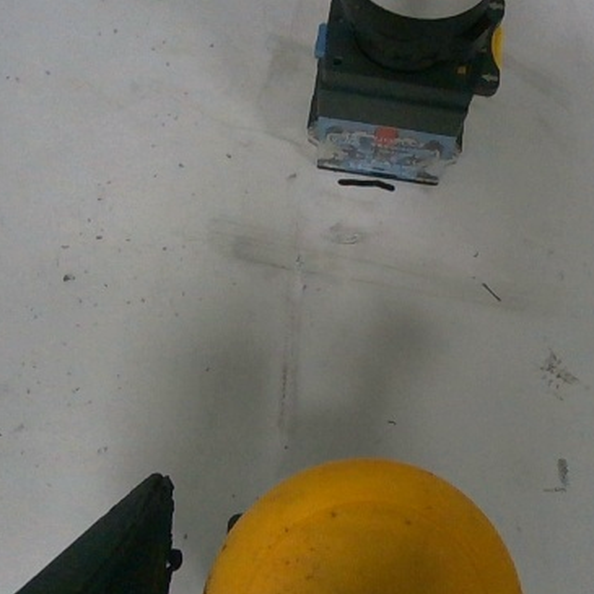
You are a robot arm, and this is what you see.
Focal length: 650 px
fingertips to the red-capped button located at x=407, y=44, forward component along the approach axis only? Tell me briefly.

That'd be 0.058 m.

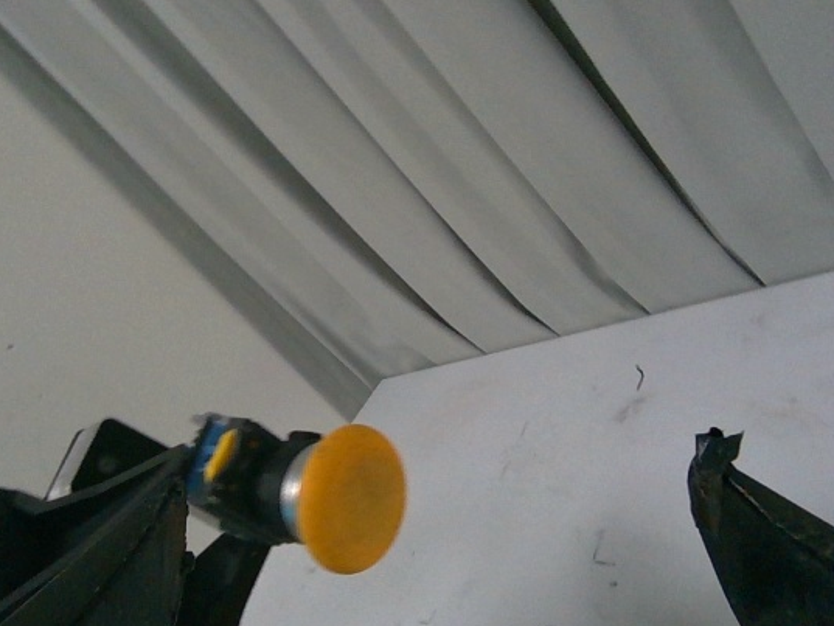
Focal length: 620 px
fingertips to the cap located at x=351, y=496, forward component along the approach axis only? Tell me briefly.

That'd be 0.046 m.

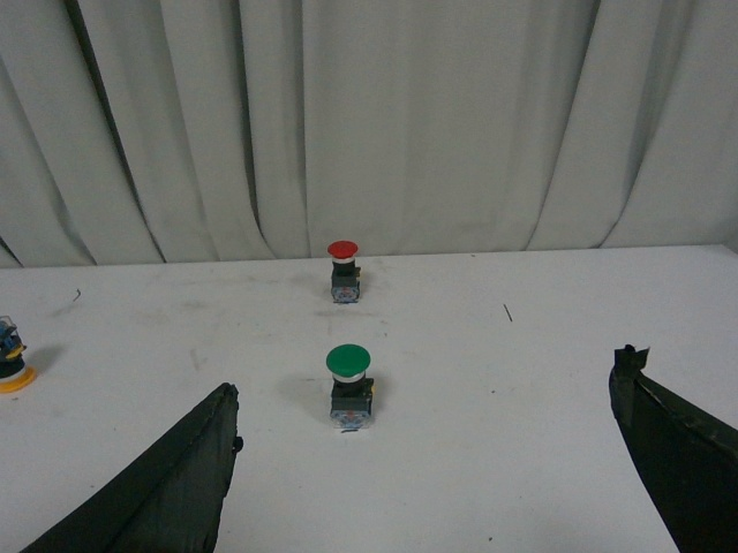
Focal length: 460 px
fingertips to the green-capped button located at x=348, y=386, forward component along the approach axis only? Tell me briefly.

That'd be 0.220 m.

